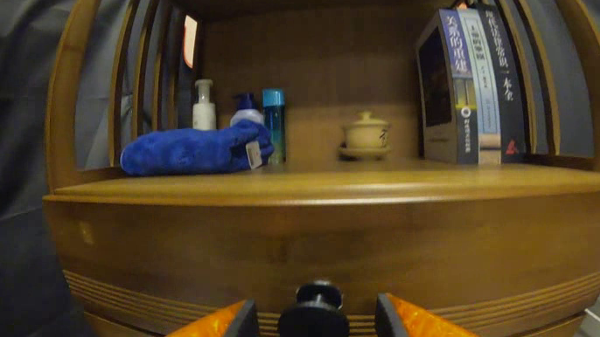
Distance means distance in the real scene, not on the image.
The segment joining the spot at <415, 292> and the spot at <381, 105> has a length of forty-five centimetres.
As far as I can tell, the spot at <404, 228> is seventeen centimetres from the camera.
Between the spot at <361, 57> and the spot at <415, 292>, the more distant from the lens is the spot at <361, 57>.
